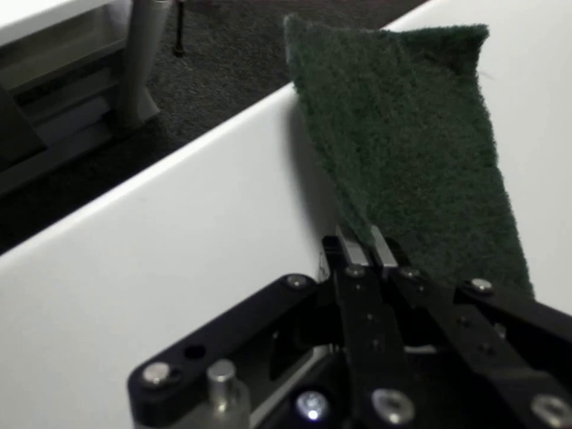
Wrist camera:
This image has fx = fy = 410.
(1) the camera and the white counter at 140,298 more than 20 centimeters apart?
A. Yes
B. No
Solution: B
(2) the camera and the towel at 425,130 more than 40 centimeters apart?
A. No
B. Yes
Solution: A
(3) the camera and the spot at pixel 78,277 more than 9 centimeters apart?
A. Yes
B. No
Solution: A
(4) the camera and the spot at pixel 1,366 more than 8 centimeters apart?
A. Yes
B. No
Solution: A
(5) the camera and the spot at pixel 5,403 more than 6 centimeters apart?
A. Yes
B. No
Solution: A
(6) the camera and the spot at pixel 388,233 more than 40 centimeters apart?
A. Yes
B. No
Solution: B
